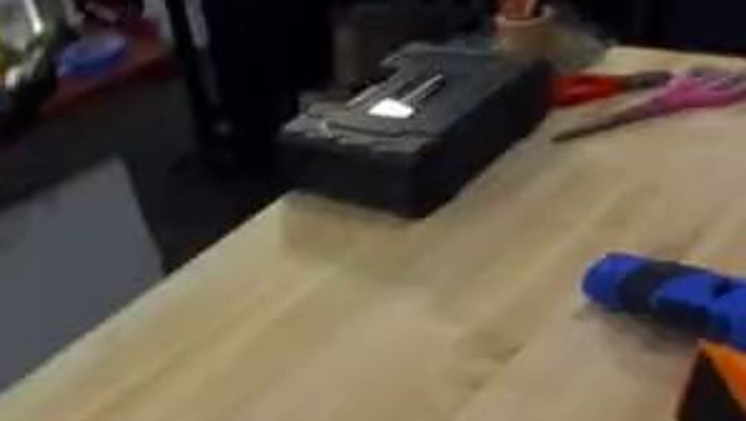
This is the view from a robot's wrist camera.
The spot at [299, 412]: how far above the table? It's 0.000 meters up.
